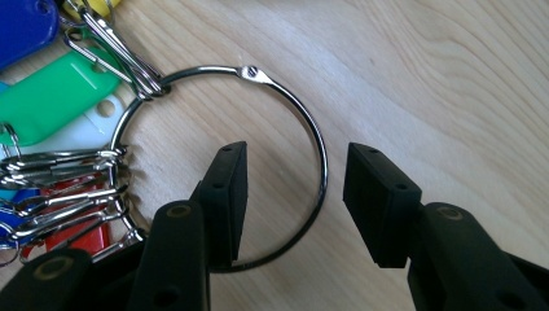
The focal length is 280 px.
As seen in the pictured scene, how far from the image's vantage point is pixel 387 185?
0.236ft

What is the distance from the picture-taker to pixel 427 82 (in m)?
0.129

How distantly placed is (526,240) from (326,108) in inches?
4.82

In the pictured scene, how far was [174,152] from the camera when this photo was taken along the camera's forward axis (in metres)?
0.118

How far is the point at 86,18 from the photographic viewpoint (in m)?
0.098

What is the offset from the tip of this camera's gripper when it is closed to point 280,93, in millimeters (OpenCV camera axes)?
(-6, -33, 8)

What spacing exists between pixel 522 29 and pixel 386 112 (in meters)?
0.078

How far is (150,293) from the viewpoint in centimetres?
4.7

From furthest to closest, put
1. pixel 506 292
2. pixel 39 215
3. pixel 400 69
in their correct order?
pixel 400 69 → pixel 39 215 → pixel 506 292

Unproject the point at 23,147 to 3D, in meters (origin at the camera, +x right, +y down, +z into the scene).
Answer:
(-0.089, -0.003, 0.100)

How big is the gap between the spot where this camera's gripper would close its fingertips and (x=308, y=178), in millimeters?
15

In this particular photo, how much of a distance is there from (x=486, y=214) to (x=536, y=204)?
2.8 centimetres

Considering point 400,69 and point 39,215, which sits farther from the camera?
point 400,69

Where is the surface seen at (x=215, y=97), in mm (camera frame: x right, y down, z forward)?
(-24, -24, 118)

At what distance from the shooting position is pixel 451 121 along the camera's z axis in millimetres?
131

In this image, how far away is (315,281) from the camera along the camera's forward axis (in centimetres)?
12.9

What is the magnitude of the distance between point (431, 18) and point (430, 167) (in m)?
0.068

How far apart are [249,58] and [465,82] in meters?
0.101

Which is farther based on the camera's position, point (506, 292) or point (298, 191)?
point (298, 191)

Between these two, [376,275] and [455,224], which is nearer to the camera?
[455,224]

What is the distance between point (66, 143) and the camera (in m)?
0.107

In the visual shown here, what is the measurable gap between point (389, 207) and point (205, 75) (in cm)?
8.7

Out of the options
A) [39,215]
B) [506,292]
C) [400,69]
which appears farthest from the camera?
[400,69]

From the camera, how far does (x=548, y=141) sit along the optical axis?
13.8 centimetres

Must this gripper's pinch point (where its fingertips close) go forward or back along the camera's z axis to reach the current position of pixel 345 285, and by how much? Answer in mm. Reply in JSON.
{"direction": "forward", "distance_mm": 18}

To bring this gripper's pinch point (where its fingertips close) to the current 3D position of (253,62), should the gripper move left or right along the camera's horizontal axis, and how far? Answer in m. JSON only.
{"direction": "left", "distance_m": 0.018}

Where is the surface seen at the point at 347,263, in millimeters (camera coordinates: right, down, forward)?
(34, 50, 130)
